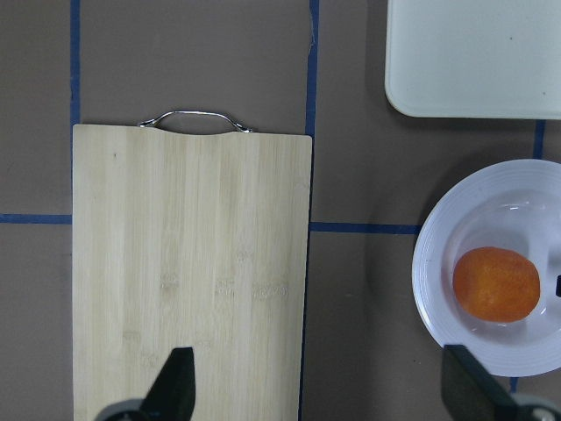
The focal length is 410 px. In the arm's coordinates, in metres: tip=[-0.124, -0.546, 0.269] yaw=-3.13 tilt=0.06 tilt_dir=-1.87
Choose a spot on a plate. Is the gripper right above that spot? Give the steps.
Plate: at (505, 206)
Spot straight below the gripper: (292, 253)
Error right in the picture ≈ 0.219 m
Error up in the picture ≈ 0.044 m
Picture right, in the arm's axes = (cos(yaw), sin(yaw)) = (cos(-3.13), sin(-3.13)) = (-1.000, -0.012)
Picture up, in the arm's axes = (-sin(yaw), cos(yaw)) = (0.012, -1.000)
Move = error right × picture right + error up × picture up = 0.219 × (-1.000, -0.012) + 0.044 × (0.012, -1.000) = (-0.218, -0.047) m
Target = tip + move = (-0.124, -0.546) + (-0.218, -0.047) = (-0.342, -0.593) m
Length of the move = √((-0.218)² + (-0.047)²) = 0.223 m
Lined up (within 0.02 m)? 0.223 ≥ 0.02, so no
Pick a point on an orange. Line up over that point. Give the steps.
Orange: at (495, 280)
Spot straight below the gripper: (292, 253)
Error right in the picture ≈ 0.184 m
Error up in the picture ≈ -0.020 m
Picture right, in the arm's axes = (cos(yaw), sin(yaw)) = (cos(-3.13), sin(-3.13)) = (-1.000, -0.012)
Picture up, in the arm's axes = (-sin(yaw), cos(yaw)) = (0.012, -1.000)
Move = error right × picture right + error up × picture up = 0.184 × (-1.000, -0.012) + (-0.020) × (0.012, -1.000) = (-0.184, 0.018) m
Target = tip + move = (-0.124, -0.546) + (-0.184, 0.018) = (-0.308, -0.528) m
Length of the move = √((-0.184)² + 0.018²) = 0.185 m
Already lined up (within 0.02 m)? 0.185 ≥ 0.02, so no
